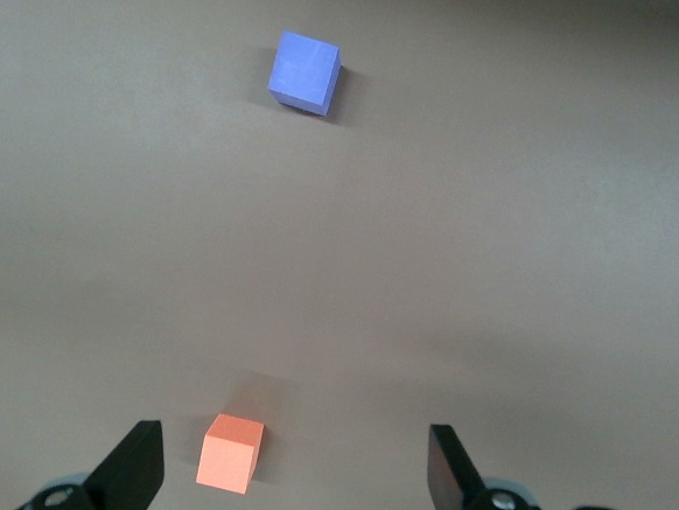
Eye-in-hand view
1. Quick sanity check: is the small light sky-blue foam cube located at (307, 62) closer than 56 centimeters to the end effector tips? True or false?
true
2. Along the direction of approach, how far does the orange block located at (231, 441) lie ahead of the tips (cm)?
34.8 centimeters
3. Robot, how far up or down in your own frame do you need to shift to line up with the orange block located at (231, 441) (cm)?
down by 18.6 centimeters
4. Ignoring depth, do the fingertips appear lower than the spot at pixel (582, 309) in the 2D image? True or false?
true
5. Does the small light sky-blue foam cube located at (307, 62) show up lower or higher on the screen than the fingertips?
higher
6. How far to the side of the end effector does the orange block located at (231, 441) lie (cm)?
left by 10.1 centimeters
